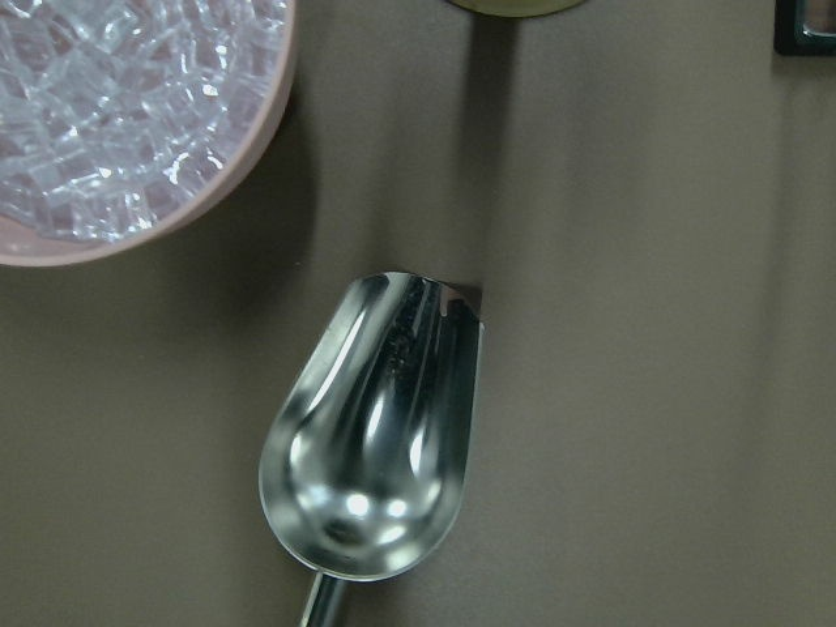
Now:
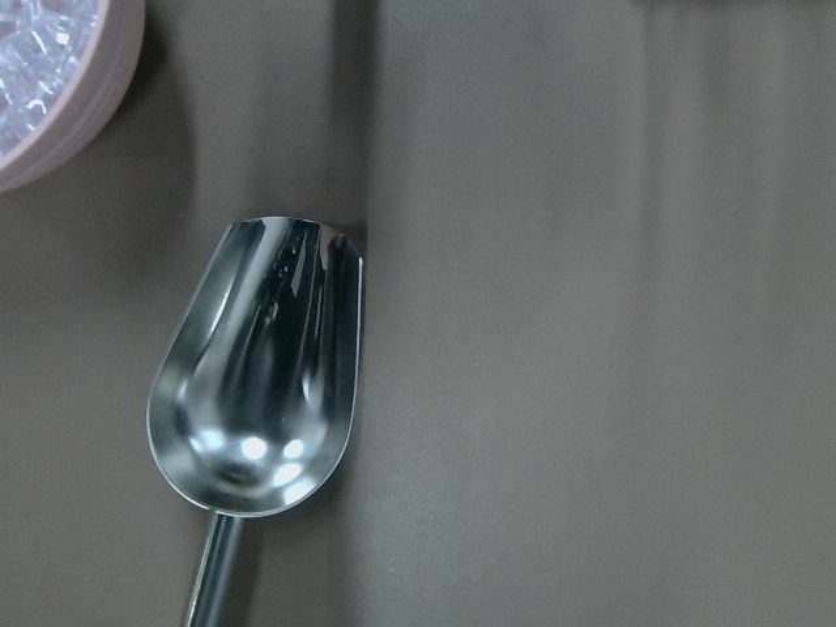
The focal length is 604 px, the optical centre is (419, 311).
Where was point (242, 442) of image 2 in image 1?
[347, 498]
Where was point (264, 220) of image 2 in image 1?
[389, 275]
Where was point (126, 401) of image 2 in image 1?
[225, 443]
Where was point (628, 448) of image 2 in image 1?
[729, 531]
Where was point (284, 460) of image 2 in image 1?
[388, 520]
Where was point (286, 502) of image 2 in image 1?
[390, 567]
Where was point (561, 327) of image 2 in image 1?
[669, 402]
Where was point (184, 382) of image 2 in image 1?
[296, 433]
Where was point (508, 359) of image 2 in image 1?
[614, 431]
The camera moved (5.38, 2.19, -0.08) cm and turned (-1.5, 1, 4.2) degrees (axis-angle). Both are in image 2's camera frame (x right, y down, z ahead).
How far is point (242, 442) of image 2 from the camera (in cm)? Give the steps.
Same point in image 1: (347, 498)
Lens distortion: small
Corrected for the turn = (347, 498) rotated by (1.5, -1, -4.2) degrees = (350, 486)
Disparity in x = 350 - 242 = 108 px
Pixels from centre = 350 - 419 = -69 px
Depth = (focal length * move right - pixels from centre * move ahead) / disparity = (604 * 5.38 - (-69) * (-0.08)) / 108 = (3249.52 - 5.52) / 108 = 3244 / 108 = 30.0 cm
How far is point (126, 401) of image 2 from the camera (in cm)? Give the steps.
Same point in image 1: (225, 443)
Lens distortion: small
Corrected for the turn = (225, 443) rotated by (1.5, -1, -4.2) degrees = (224, 441)
Disparity in x = 224 - 126 = 98 px
Pixels from centre = 224 - 419 = -195 px
Depth = (focal length * move right - pixels from centre * move ahead) / disparity = (604 * 5.38 - (-195) * (-0.08)) / 98 = (3249.52 - 15.6) / 98 = 3233.92 / 98 = 33.0 cm
